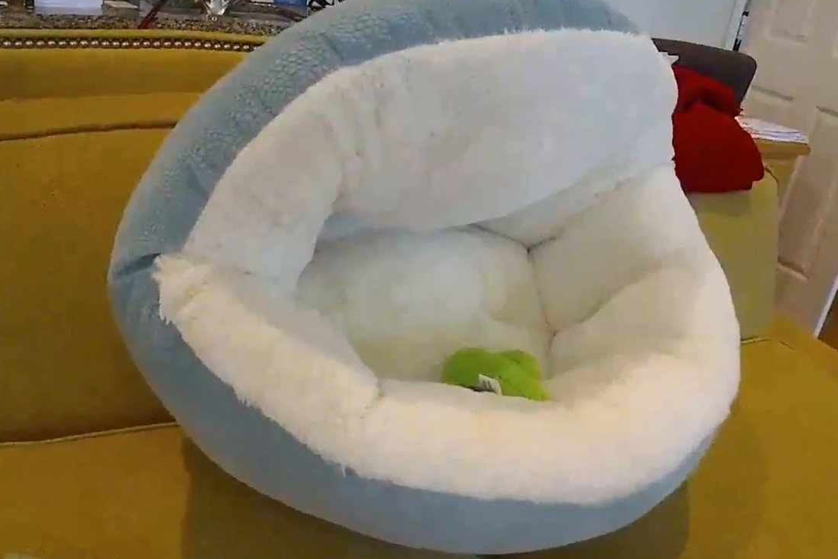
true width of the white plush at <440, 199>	24.3 centimeters
